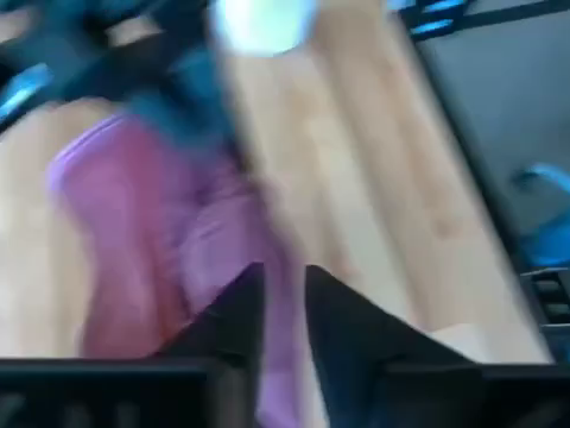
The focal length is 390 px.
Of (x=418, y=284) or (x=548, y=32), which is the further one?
(x=548, y=32)

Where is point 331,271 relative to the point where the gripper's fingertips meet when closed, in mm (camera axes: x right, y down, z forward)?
(36, 28, 214)

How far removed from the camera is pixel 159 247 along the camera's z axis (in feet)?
0.99

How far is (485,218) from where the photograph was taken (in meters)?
0.36

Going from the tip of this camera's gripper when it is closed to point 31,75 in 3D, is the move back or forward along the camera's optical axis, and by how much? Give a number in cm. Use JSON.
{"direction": "forward", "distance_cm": 2.6}

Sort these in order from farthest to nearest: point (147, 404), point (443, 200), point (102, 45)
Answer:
1. point (443, 200)
2. point (102, 45)
3. point (147, 404)

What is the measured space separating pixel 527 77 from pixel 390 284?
1.61 metres

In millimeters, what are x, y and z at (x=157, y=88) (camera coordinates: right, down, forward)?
(-51, -49, 149)

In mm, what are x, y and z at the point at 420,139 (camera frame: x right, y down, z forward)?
(129, -71, 377)

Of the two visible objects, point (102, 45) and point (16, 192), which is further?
point (16, 192)

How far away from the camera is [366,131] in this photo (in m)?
0.37

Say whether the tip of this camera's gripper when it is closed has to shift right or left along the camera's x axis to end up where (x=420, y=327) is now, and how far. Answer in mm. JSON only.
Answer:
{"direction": "right", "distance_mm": 108}

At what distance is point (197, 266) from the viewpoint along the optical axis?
29.8 centimetres

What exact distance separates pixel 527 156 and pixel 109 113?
4.905 ft

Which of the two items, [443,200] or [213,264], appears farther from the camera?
[443,200]

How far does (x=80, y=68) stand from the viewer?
0.13 metres

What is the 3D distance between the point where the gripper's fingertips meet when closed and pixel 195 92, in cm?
9.3

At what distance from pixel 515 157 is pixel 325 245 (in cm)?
136.2

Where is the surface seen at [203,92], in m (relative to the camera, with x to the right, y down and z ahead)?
(-0.034, -0.051, 0.159)

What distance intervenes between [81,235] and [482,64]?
167.8 cm

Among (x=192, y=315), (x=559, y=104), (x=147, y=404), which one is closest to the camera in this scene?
(x=147, y=404)

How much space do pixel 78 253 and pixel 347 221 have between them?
22.7cm

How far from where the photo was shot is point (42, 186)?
31.6 cm

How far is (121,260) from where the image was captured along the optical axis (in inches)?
11.73

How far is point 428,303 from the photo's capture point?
0.33 meters

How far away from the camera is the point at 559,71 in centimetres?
158.8

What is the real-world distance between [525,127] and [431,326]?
1442 millimetres
